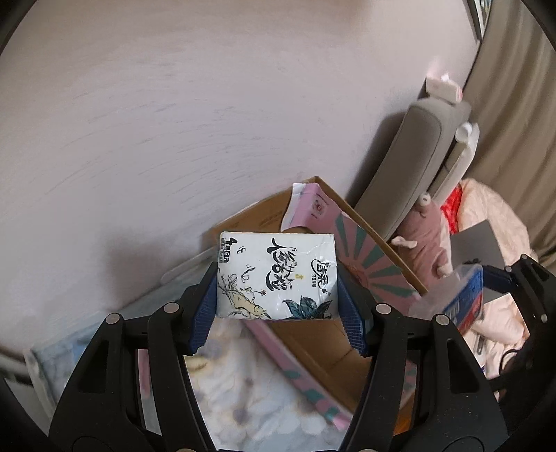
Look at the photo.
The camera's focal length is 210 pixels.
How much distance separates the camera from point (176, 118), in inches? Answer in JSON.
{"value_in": 6.0}
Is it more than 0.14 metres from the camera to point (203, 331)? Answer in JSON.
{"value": false}
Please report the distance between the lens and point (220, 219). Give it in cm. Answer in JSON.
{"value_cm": 29.2}
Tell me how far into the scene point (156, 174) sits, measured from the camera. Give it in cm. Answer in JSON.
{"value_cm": 17.7}
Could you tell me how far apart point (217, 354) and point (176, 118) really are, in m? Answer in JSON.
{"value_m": 0.282}
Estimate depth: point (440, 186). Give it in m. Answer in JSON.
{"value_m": 0.596}
